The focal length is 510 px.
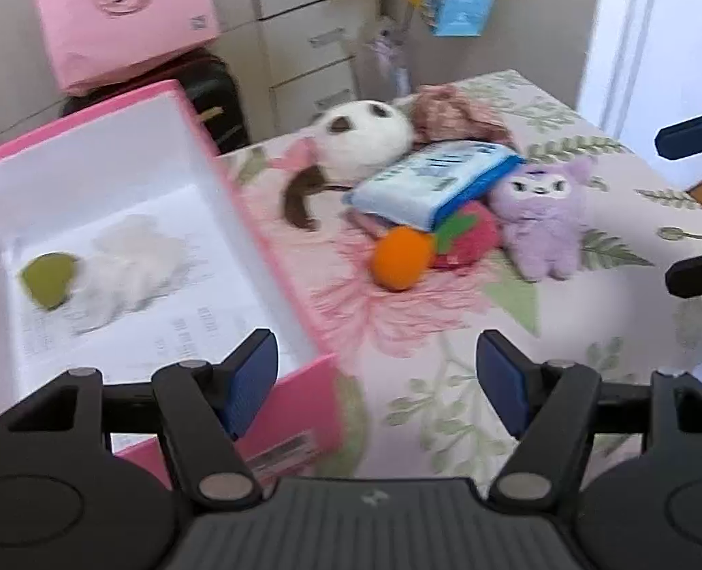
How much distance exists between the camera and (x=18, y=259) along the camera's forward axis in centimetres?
37.9

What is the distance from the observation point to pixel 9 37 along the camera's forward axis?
28.03 inches

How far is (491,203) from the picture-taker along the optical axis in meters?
0.38

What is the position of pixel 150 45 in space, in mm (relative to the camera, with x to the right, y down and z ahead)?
(-358, -410, 770)

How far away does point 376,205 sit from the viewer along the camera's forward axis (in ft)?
1.18

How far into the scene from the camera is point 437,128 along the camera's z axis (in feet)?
1.31

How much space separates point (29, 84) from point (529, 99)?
0.91 metres

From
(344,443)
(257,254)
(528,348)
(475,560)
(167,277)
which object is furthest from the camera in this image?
(167,277)

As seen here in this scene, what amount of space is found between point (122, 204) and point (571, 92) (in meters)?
0.75

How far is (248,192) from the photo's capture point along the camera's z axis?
431 millimetres

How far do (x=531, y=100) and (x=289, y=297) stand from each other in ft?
1.36

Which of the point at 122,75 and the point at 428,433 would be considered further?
the point at 122,75

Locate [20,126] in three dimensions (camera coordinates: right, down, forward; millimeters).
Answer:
(-684, -301, 844)

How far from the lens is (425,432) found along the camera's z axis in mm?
292

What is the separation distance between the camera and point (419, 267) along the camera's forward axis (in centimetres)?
33.8

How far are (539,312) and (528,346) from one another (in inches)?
1.19

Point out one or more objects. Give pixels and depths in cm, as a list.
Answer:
- blue-and-white soft pack [434, 183]: 34.4 cm
- orange ball [400, 261]: 33.4 cm
- pink box [291, 414]: 21.9 cm
- purple plush doll [547, 224]: 34.6 cm
- floral tablecloth [434, 360]: 32.2 cm
- red plush fruit [468, 234]: 33.9 cm

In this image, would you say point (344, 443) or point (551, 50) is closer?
point (344, 443)
